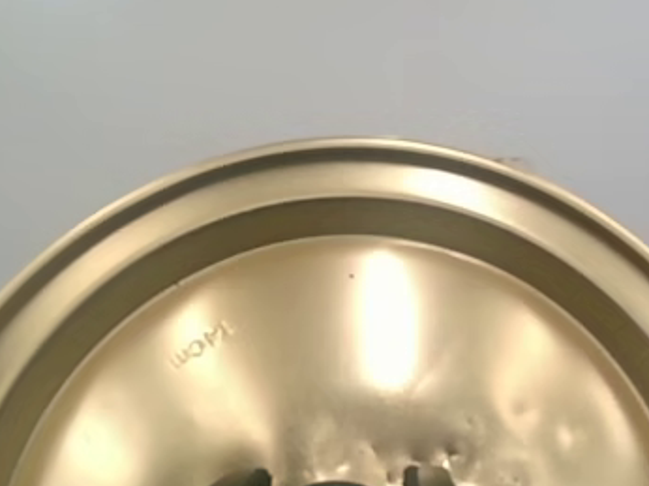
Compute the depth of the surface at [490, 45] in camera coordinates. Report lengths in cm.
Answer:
43.4 centimeters
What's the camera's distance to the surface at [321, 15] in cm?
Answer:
44.5 centimeters
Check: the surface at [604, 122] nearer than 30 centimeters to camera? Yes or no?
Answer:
no
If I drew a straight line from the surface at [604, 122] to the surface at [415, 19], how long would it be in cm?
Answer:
12.7 centimeters
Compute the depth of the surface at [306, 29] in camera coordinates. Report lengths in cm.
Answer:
44.4 centimeters
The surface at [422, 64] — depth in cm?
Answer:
43.4 centimeters
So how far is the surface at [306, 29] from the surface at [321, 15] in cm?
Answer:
1.2 centimeters
